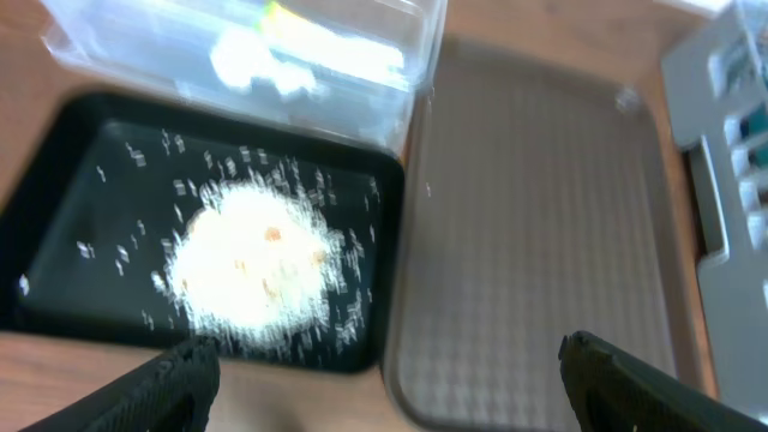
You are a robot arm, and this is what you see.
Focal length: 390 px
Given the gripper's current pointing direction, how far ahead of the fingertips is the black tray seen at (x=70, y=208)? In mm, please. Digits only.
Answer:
199
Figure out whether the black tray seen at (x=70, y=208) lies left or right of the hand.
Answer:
left
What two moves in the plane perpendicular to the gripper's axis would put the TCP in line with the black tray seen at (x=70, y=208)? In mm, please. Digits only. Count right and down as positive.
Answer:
(-245, 53)
